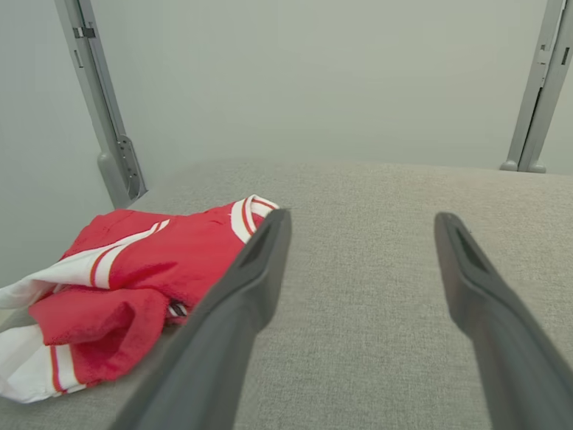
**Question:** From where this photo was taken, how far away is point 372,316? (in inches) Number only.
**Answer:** 10.7

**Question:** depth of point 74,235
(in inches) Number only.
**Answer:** 32.5

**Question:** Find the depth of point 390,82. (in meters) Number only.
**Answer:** 0.774

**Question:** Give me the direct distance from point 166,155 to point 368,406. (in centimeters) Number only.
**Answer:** 92.2

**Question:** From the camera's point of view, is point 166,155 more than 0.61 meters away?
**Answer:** yes

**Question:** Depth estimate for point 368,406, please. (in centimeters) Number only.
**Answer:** 22.1

